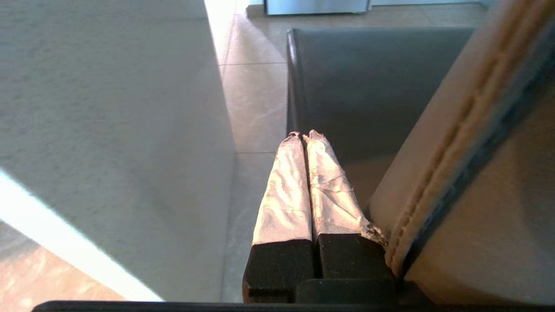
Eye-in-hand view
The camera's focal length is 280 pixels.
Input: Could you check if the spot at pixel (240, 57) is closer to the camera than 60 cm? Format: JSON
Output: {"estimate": false}
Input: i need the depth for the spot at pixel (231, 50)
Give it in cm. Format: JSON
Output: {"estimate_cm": 137}
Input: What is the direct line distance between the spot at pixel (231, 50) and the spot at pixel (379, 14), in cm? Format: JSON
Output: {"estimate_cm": 88}
